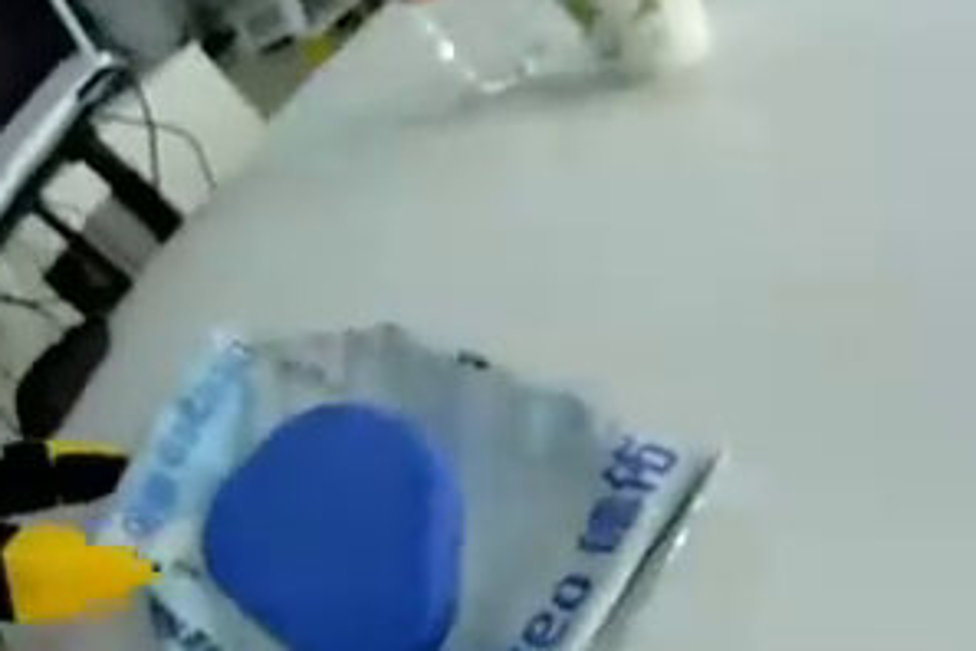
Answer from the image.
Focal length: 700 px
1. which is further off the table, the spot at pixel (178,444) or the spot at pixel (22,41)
The spot at pixel (22,41) is higher.
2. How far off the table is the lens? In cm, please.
The camera is at 13.3 cm.
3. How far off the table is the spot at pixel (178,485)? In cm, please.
Its height is 1.5 cm.
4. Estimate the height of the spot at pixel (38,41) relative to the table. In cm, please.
Its height is 19.9 cm.
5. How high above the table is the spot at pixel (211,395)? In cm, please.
It's 2.1 cm up.
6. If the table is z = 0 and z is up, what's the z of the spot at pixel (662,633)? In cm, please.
Its height is 0.0 cm.
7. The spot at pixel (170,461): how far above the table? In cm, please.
Its height is 2.0 cm.
